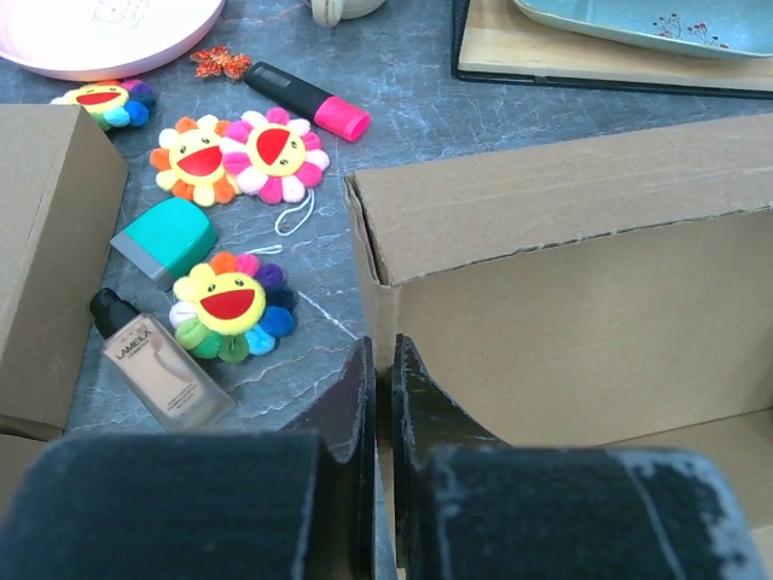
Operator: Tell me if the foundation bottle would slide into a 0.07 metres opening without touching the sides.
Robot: Yes
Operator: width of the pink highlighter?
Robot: The pink highlighter is roughly 0.024 metres across.
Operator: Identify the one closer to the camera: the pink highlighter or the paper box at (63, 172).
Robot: Between the paper box at (63, 172) and the pink highlighter, the nearer to the camera turns out to be the paper box.
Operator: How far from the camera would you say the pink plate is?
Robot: From where the picture was taken, the pink plate is about 0.377 metres away.
